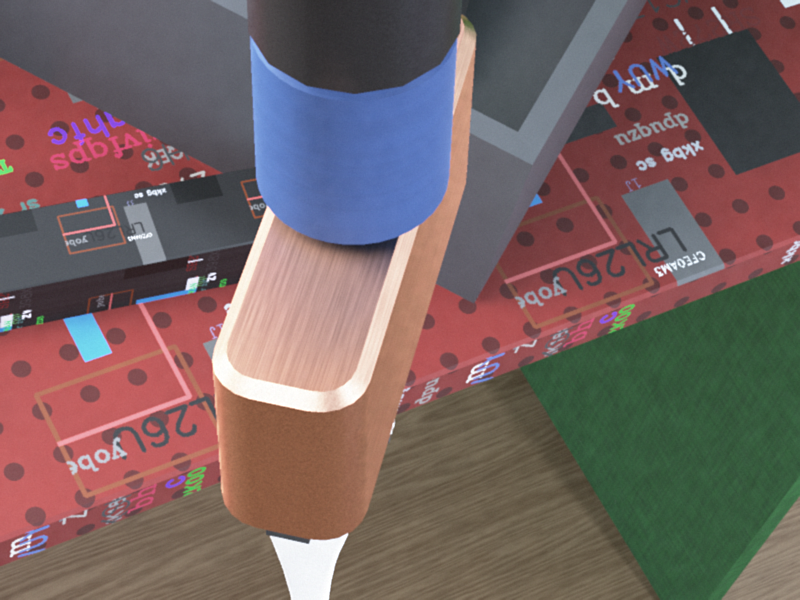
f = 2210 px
<question>hey which is further back, the point at column 562, row 110 or the point at column 546, row 549
A) the point at column 562, row 110 B) the point at column 546, row 549</question>
<answer>B) the point at column 546, row 549</answer>
<question>hey which is further back, the point at column 226, row 368 or the point at column 31, row 17
A) the point at column 226, row 368 B) the point at column 31, row 17</question>
<answer>B) the point at column 31, row 17</answer>
<question>hey which is further back, the point at column 600, row 457 or the point at column 257, row 125
A) the point at column 600, row 457 B) the point at column 257, row 125</question>
<answer>A) the point at column 600, row 457</answer>
<question>So how far away from us is the point at column 86, row 6 in this picture?
A) 208.9 centimeters B) 106.1 centimeters C) 810.9 centimeters D) 411.6 centimeters</question>
<answer>B) 106.1 centimeters</answer>
<question>Please estimate how far the point at column 86, row 6 lies from the point at column 600, row 457.
A) 48.2 centimeters B) 243.2 centimeters C) 141.7 centimeters D) 82.6 centimeters</question>
<answer>D) 82.6 centimeters</answer>
<question>What's the 3D distance the point at column 31, row 17 to the point at column 226, row 368?
A) 62.7 centimeters B) 29.2 centimeters</question>
<answer>A) 62.7 centimeters</answer>
<question>Report the point-to-point distance between the point at column 257, row 125 and the point at column 546, row 549.
A) 410.5 centimeters B) 230.5 centimeters C) 129.4 centimeters</question>
<answer>C) 129.4 centimeters</answer>
